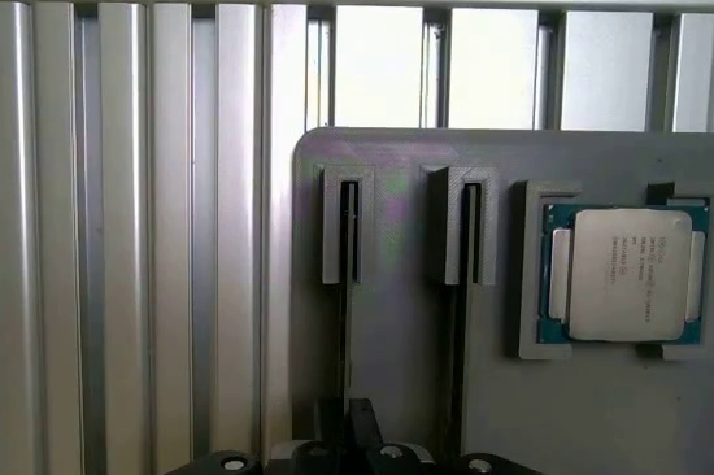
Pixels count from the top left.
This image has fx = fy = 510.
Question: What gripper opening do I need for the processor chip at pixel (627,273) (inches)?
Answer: Roughly 1.5 in.

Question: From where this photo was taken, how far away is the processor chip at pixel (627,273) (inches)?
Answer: Roughly 6.3 in.

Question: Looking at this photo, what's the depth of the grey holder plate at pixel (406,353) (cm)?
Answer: Roughly 17.5 cm.

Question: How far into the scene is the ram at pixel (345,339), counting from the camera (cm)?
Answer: Roughly 16.9 cm.

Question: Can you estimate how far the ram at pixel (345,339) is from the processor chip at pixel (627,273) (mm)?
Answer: Roughly 91 mm.

